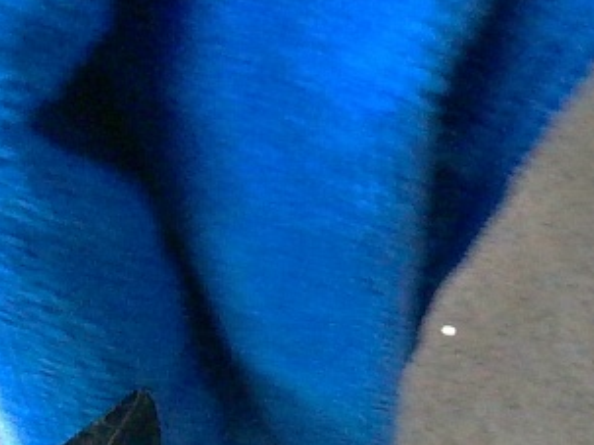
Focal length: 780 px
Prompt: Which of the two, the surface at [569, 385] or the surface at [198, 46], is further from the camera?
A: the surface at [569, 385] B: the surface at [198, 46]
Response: A

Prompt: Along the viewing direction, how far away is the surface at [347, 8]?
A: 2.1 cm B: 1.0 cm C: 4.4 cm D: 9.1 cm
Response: D

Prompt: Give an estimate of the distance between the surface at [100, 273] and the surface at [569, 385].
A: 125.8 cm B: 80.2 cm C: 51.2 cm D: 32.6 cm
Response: D

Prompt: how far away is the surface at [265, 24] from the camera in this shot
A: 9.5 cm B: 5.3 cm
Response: A

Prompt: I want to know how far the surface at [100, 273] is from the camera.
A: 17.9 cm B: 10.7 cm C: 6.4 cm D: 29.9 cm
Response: B

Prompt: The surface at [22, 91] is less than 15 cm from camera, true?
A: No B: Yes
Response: B

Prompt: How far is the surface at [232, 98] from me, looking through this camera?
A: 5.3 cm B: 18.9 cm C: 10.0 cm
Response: C

